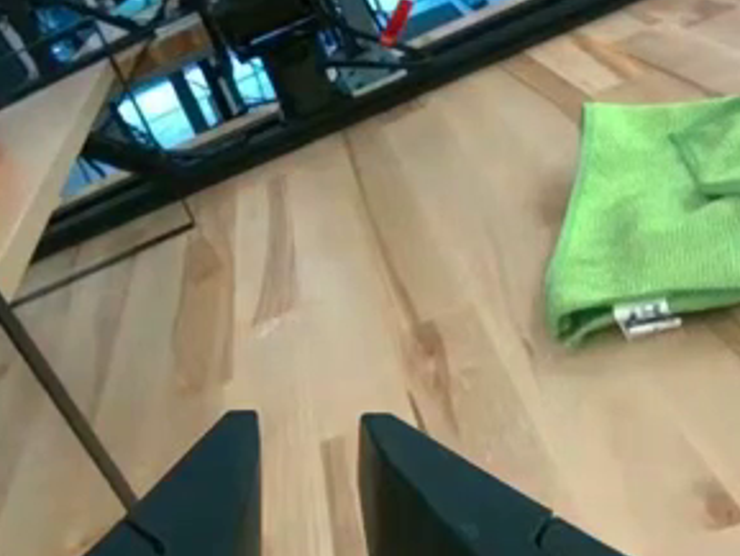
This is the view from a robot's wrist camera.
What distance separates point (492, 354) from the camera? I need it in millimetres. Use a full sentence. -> In this image, the depth of point (492, 354) is roughly 383 mm.
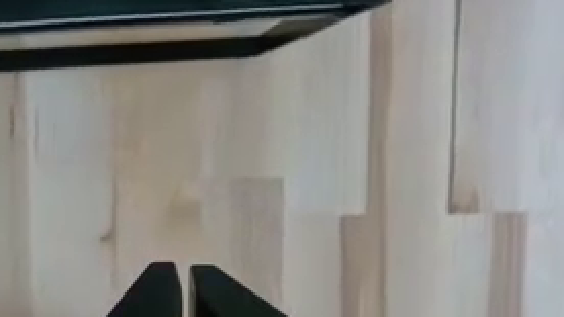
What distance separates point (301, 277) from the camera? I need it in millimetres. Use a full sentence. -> In this image, the depth of point (301, 277) is roughly 365 mm.
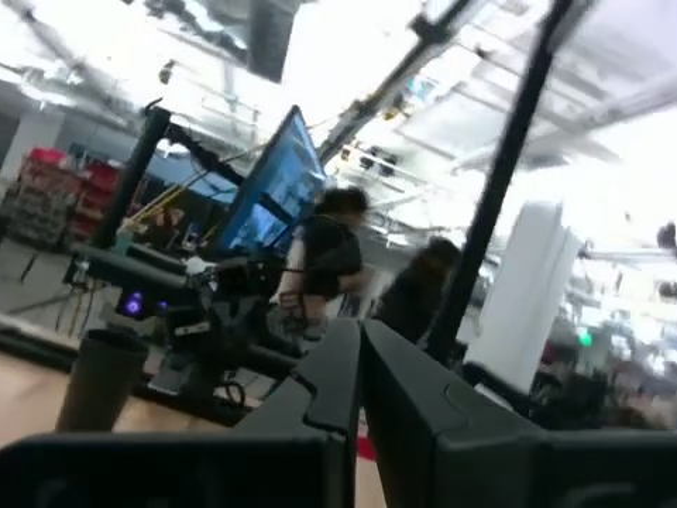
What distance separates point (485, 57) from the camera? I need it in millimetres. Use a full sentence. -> In this image, the depth of point (485, 57) is roughly 3267 mm.
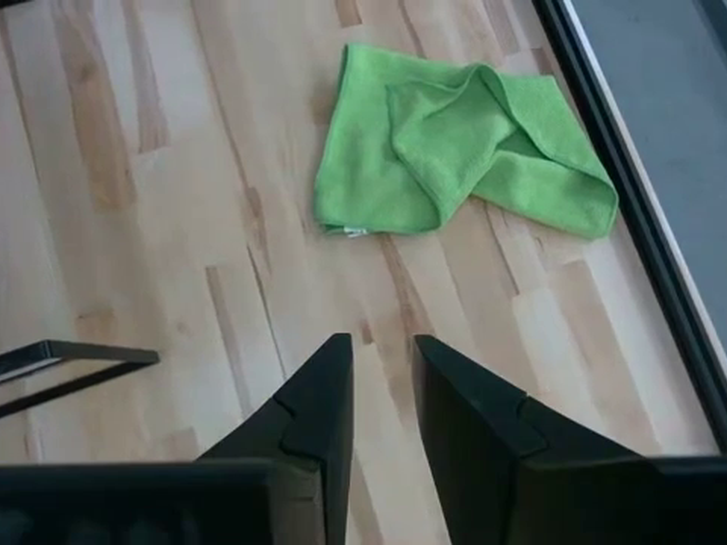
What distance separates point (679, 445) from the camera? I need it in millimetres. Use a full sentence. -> In this image, the depth of point (679, 445) is roughly 454 mm.
